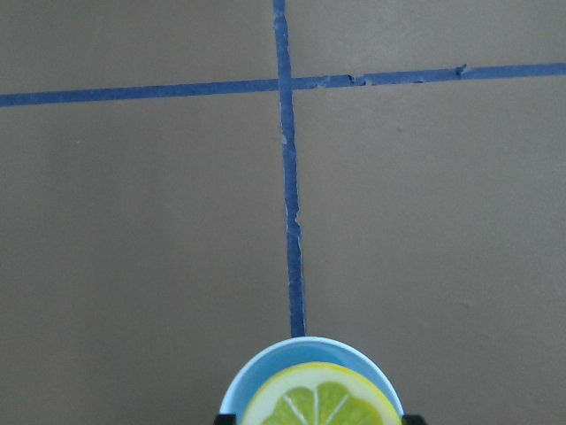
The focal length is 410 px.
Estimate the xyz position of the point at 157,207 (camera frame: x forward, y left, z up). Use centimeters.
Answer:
(27.8, 8.6, 0.2)

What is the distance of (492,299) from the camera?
25.9cm

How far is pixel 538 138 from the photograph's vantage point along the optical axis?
0.29 meters

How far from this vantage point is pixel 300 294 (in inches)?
10.33

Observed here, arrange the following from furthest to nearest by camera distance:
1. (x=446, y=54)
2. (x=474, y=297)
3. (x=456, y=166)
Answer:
(x=446, y=54) > (x=456, y=166) > (x=474, y=297)

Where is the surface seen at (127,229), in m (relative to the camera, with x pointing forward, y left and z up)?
(0.274, 0.105, -0.012)

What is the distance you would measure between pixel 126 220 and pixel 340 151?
0.15m

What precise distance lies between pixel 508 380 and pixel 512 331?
0.03 meters

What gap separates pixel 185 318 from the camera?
0.26 metres

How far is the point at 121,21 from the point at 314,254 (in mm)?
233

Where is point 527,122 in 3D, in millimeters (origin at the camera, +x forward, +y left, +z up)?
(289, -172, 63)

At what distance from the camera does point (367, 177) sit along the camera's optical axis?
0.921 ft

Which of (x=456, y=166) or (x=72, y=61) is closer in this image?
(x=456, y=166)

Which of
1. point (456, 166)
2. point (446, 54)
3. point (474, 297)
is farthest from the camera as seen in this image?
point (446, 54)

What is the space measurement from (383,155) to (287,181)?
0.07 metres

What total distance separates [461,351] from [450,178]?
113 mm

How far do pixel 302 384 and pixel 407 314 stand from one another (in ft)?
0.42

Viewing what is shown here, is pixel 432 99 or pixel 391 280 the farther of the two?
pixel 432 99

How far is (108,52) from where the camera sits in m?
0.31

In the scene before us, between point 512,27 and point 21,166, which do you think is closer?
point 21,166

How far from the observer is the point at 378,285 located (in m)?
0.26

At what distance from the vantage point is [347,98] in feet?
0.97

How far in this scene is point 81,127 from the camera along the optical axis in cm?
29.4
